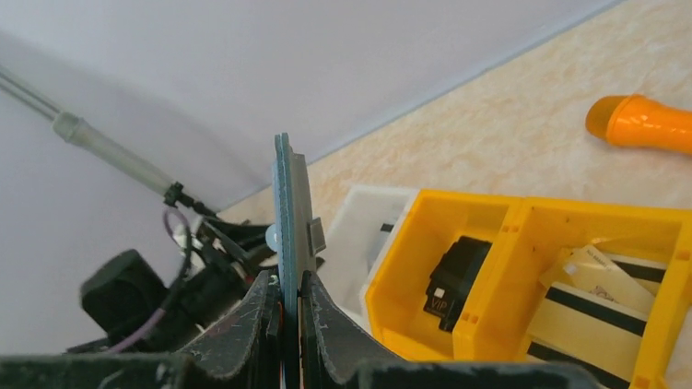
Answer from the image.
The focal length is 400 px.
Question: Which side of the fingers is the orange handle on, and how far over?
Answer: 30.8 cm to the right

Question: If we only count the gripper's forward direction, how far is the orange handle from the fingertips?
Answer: About 22.6 cm

